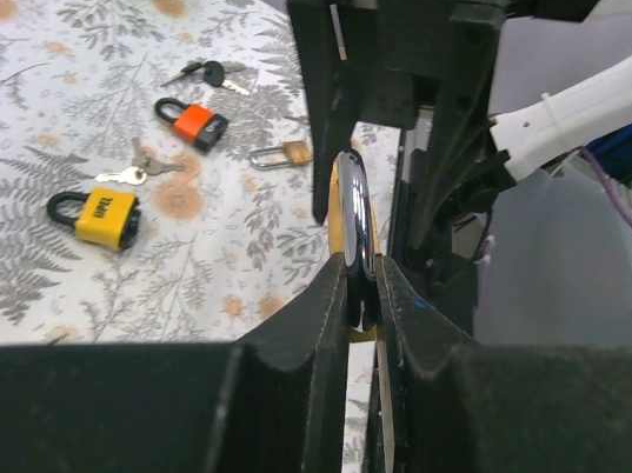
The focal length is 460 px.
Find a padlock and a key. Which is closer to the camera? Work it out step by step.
Padlock: at (106, 222), depth ≈ 37.1 cm
Key: at (213, 70), depth ≈ 54.3 cm
Comparison: 37.1 < 54.3
Closer to the camera: padlock
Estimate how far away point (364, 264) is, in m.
0.133
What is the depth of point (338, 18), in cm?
23.8
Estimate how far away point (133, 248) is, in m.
0.401
